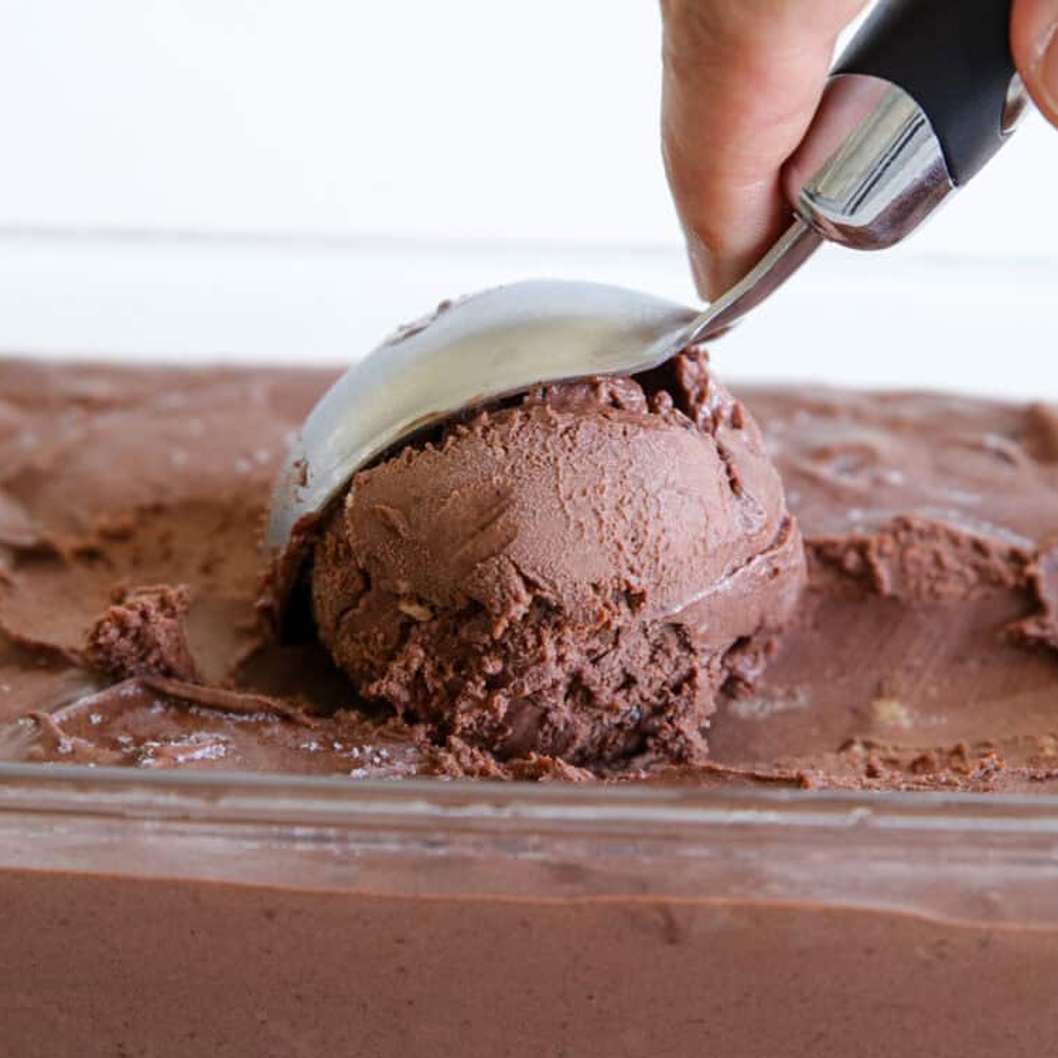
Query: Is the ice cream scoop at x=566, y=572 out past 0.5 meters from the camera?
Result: no
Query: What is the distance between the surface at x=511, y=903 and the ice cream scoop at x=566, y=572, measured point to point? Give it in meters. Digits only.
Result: 0.036
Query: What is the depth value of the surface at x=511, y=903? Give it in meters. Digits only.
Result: 0.201
